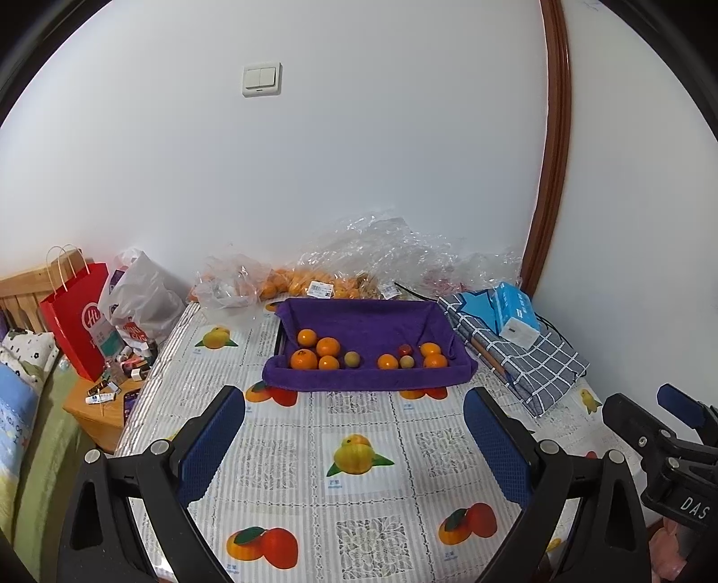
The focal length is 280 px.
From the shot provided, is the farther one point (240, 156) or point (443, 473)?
point (240, 156)

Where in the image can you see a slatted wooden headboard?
(19,292)

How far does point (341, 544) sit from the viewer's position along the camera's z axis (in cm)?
22.3

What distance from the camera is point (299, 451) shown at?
32.5cm

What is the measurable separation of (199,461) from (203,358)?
1.446 feet

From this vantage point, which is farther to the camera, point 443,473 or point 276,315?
point 276,315

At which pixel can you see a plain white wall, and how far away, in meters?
(359, 179), 0.603 meters

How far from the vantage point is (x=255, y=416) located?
363mm

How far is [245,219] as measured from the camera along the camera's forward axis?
62.2cm

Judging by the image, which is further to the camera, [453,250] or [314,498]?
[453,250]

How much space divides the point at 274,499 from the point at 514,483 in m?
0.300

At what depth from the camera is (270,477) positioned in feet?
0.940

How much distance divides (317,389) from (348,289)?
0.915 ft

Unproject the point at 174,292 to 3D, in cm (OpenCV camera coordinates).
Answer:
(-49.2, -5.2, 63.9)

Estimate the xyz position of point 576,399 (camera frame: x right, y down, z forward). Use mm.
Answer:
(452, 179, 403)

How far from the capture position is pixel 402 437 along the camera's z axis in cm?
35.8

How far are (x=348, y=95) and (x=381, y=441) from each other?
685 mm

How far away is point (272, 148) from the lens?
0.536 meters

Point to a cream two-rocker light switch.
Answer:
[261,79]

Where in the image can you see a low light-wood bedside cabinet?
[96,414]

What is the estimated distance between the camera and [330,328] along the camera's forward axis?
1.788 ft
